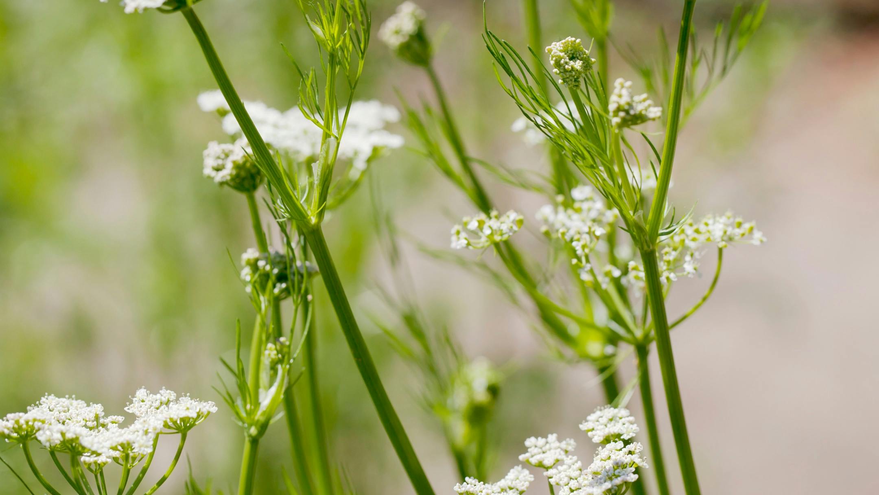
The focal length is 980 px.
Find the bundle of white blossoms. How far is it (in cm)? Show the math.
Location: (309, 134)
Edge pixels: (201, 109), (402, 139)
Span in pixels = √((402 - 201)² + (139 - 109)²) = 203 px
Physical span ≈ 4.6 cm
Distance = focal length × physical span / span in pixels = 980 × 4.6 / 203 = 22.2 cm
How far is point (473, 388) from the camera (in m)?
0.265
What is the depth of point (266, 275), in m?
0.193
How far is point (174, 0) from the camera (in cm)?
15.9
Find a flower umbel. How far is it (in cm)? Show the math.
Location: (486, 229)
Edge pixels: (452, 239), (524, 219)
Span in pixels = √((524 - 452)² + (239 - 219)²) = 75 px
Physical span ≈ 1.4 cm
Distance = focal length × physical span / span in pixels = 980 × 1.4 / 75 = 18.3 cm
